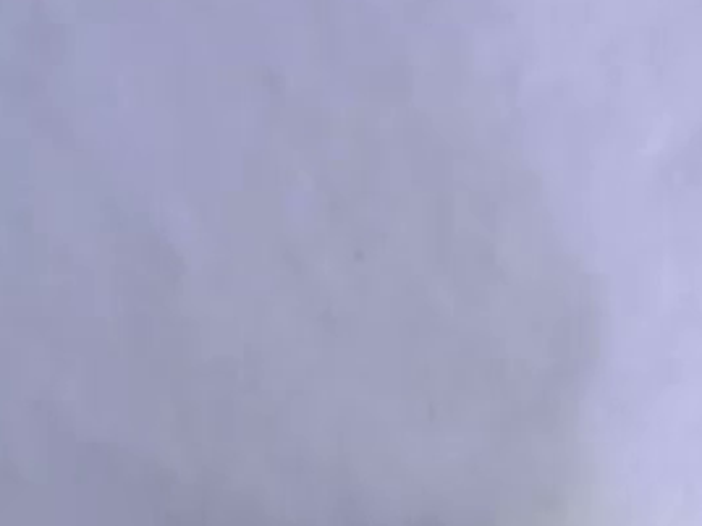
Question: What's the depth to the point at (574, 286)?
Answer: 4.6 in

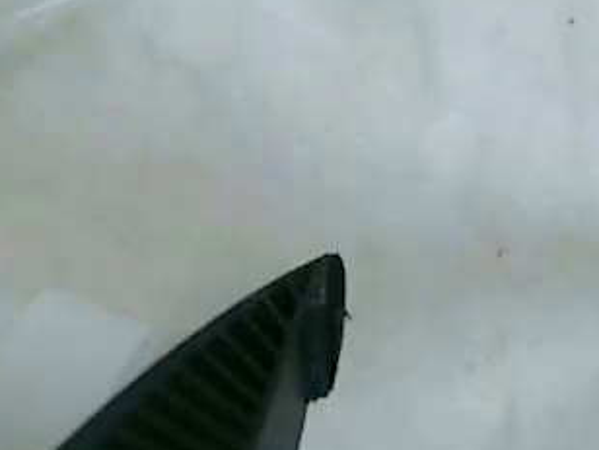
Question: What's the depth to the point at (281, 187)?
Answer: 5.6 in

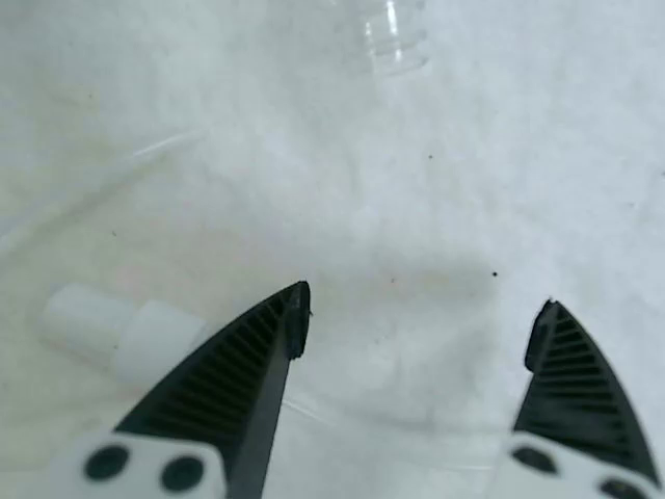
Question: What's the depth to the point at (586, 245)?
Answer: 5.6 in

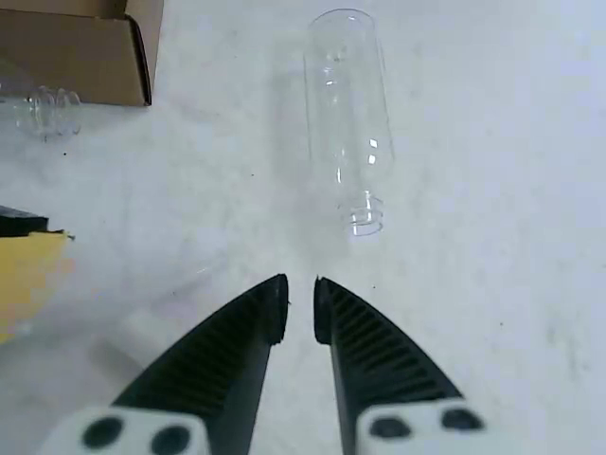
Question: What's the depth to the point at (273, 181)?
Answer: 8.9 in

